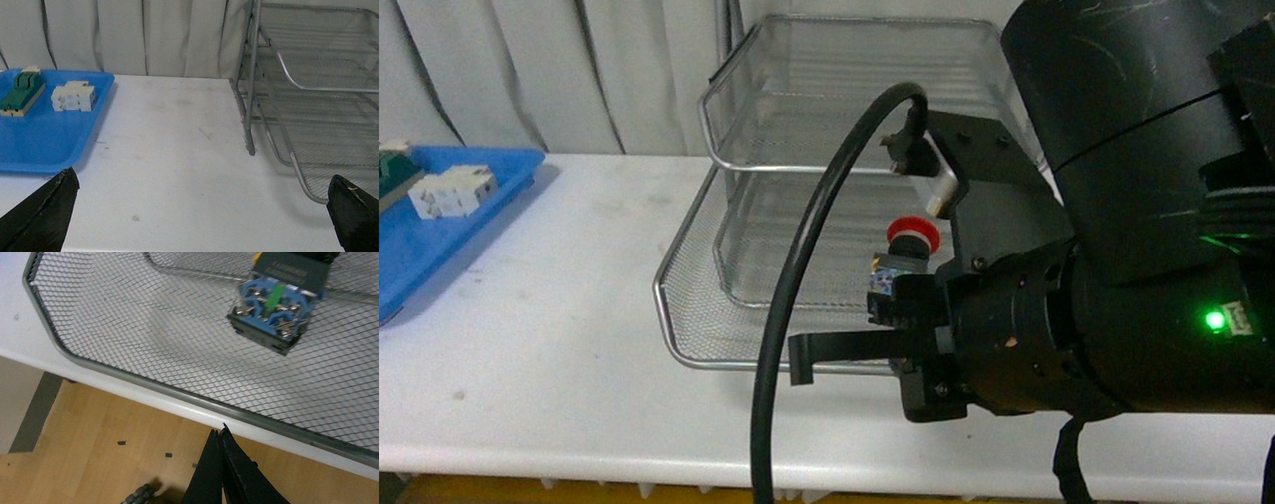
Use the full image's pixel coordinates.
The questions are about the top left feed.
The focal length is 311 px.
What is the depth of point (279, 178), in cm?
46.9
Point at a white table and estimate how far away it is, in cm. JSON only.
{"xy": [170, 142], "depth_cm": 54.0}
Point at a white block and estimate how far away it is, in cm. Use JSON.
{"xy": [73, 95], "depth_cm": 59.8}
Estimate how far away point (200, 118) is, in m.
0.607
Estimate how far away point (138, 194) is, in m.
0.436
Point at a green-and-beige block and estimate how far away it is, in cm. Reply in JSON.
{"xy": [20, 91], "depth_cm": 62.1}
